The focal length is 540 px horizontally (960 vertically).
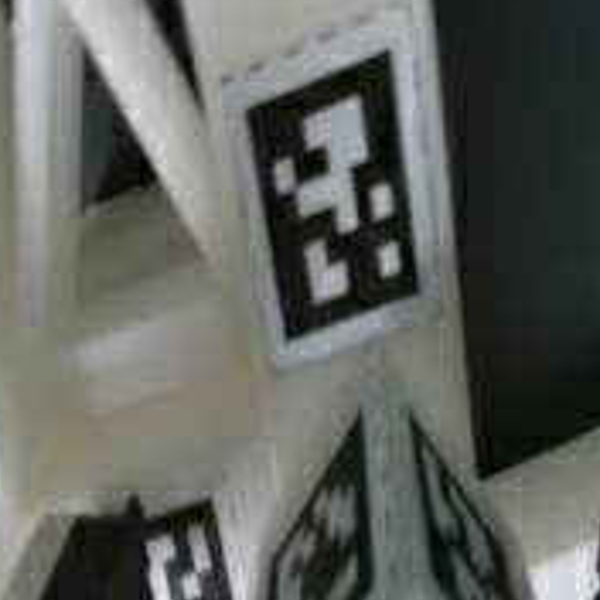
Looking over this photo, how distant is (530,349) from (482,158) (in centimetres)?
4.4

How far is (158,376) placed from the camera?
8.6 cm

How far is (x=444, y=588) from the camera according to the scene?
57 mm

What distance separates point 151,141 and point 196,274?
1.4cm

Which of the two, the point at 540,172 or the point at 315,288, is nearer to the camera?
the point at 315,288

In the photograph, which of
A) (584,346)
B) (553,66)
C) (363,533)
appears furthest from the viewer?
(584,346)

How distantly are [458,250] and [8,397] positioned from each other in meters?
0.135

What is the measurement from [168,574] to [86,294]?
2.8 centimetres

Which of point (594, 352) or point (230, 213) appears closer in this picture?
point (230, 213)

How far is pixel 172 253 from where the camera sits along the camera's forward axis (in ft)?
0.293

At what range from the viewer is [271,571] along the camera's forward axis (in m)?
0.079

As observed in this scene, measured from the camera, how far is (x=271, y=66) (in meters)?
0.069

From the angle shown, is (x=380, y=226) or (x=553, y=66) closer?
(x=380, y=226)

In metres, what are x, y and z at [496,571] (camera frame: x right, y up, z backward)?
(0.026, -0.020, -0.071)

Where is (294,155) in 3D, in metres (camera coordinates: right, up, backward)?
(-0.001, 0.011, -0.071)

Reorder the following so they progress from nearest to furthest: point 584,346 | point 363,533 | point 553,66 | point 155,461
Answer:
point 363,533, point 155,461, point 553,66, point 584,346

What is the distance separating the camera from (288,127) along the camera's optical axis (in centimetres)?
7.1

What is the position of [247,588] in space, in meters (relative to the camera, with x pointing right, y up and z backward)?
(-0.008, -0.026, -0.089)

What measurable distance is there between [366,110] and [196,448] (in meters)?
0.038

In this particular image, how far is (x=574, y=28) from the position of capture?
157 millimetres

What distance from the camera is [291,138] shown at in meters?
0.071

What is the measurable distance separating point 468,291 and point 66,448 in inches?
5.23

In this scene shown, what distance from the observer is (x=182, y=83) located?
8.0cm
